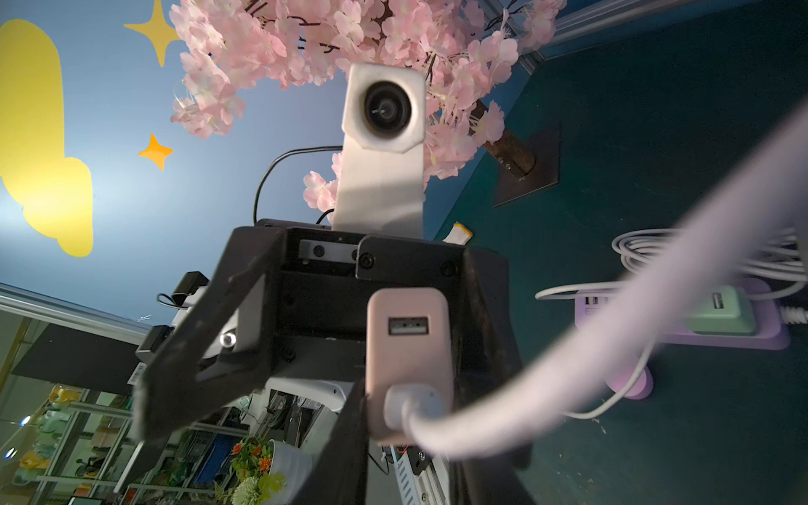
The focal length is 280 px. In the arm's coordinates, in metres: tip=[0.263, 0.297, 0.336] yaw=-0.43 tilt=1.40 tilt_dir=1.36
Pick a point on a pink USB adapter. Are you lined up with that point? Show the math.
Pink USB adapter: pixel (408, 333)
Spot straight below the gripper: (406, 397)
Offset right in the image: about 0.015 m
Offset up in the image: about 0.010 m
Image right, in the arm's axes = (cos(yaw), sin(yaw)) = (cos(-0.43), sin(-0.43)) = (0.909, -0.417)
Image up, in the arm's axes = (-sin(yaw), cos(yaw)) = (0.417, 0.909)
Move = offset right * image right + offset up * image up = 0.015 * (0.909, -0.417) + 0.010 * (0.417, 0.909) = (0.018, 0.003) m
Target = tip + move = (0.263, 0.297) + (0.018, 0.003) = (0.281, 0.300) m
Distance to move = sqrt(0.018^2 + 0.003^2) = 0.018 m
Lined up (within 0.02 m)? 0.018 < 0.02, so yes
